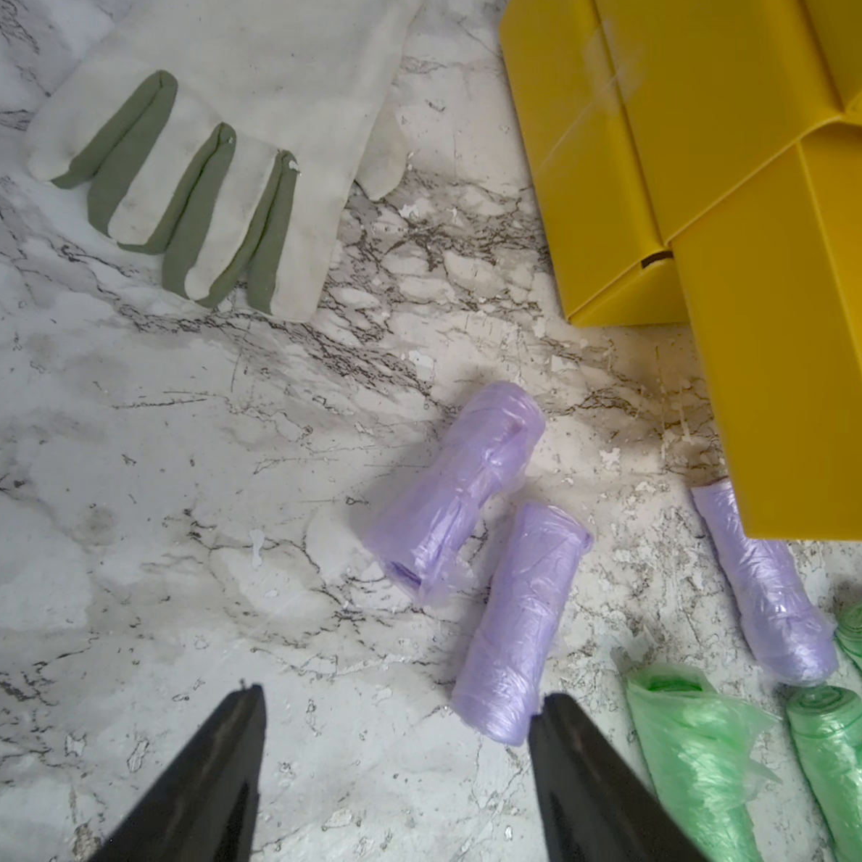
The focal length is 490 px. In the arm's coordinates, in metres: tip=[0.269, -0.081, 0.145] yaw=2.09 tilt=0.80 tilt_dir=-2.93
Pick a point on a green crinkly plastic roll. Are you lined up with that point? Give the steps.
Green crinkly plastic roll: pixel (844, 751)
Going straight down, the gripper lands at: (306, 643)
Offset right in the picture ≈ 0.271 m
Offset up in the picture ≈ -0.054 m
Picture right, in the arm's axes = (cos(yaw), sin(yaw)) = (cos(2.09), sin(2.09)) = (-0.496, 0.868)
Picture up, in the arm's axes = (-sin(yaw), cos(yaw)) = (-0.868, -0.496)
Move = offset right × picture right + offset up × picture up = 0.271 × (-0.496, 0.868) + (-0.054) × (-0.868, -0.496) = (-0.088, 0.262) m
Goal = tip + move = (0.269, -0.081) + (-0.088, 0.262) = (0.181, 0.181) m
Length of the move = √((-0.088)² + 0.262²) = 0.276 m
Lined up (within 0.02 m)? 0.276 ≥ 0.02, so no
